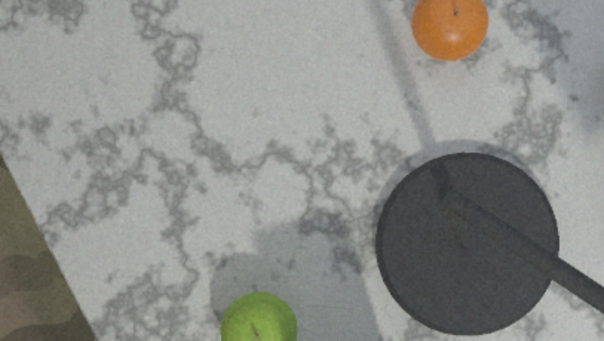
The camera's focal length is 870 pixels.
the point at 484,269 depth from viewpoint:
27.0 inches
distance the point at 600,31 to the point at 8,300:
20.2 inches
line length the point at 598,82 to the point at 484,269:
7.1 inches
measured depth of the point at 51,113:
28.2 inches
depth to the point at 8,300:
26.2 inches
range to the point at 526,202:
27.1 inches
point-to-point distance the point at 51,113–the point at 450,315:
14.1 inches
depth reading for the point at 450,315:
27.0 inches
